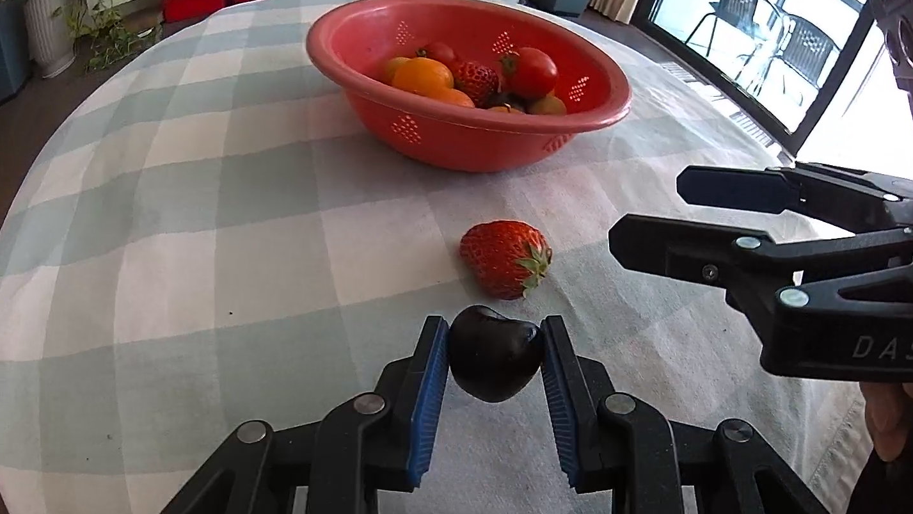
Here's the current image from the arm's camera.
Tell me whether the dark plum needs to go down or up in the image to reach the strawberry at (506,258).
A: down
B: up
B
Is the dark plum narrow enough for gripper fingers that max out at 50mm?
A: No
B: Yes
B
